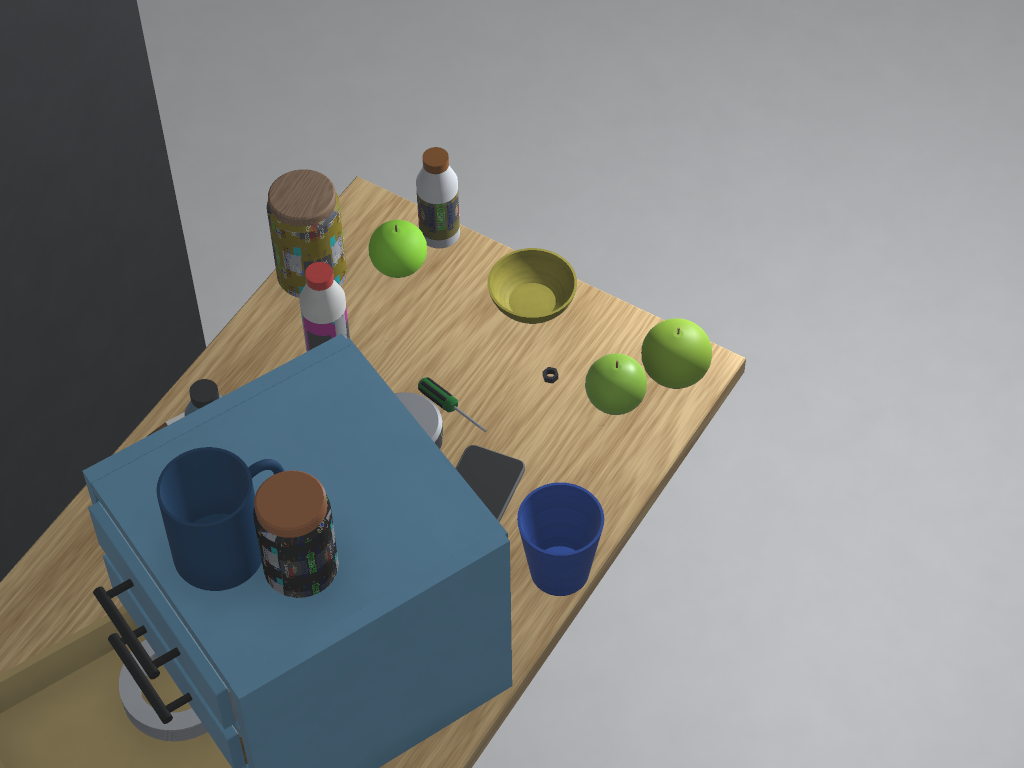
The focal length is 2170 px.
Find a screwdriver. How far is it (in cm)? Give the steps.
Position in the image: (442, 398)
Endpoints: (419, 381), (486, 430)
Apparent span = √((486 − 419)² + (430 − 381)²) = 83 px
Physical span ≈ 9.6 cm
Distance from the camera = focal length × physical span ÷ apparent span = 2170 × 9.6 ÷ 83 = 251.0 cm
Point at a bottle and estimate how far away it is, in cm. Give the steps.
Position in the image: (438, 199)
Endpoints: (417, 199), (458, 196)
Apparent span = √((458 − 417)² + (199 − 196)²) = 41 px
Physical span ≈ 4.7 cm
Distance from the camera = focal length × physical span ÷ apparent span = 2170 × 4.7 ÷ 41 = 248.8 cm
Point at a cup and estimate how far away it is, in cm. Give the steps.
Position in the image: (560, 531)
Endpoints: (540, 589), (570, 484)
Apparent span = √((570 − 540)² + (589 − 484)²) = 109 px
Physical span ≈ 11.6 cm
Distance from the camera = focal length × physical span ÷ apparent span = 2170 × 11.6 ÷ 109 = 230.9 cm
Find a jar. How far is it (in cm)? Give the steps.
Position in the image: (295, 534)
Endpoints: (258, 539), (333, 528)
Apparent span = √((333 − 258)² + (539 − 528)²) = 76 px
Physical span ≈ 6.6 cm
Distance from the camera = focal length × physical span ÷ apparent span = 2170 × 6.6 ÷ 76 = 188.4 cm
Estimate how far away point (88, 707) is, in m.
2.18
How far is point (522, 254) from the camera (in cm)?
250.7
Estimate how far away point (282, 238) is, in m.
2.43
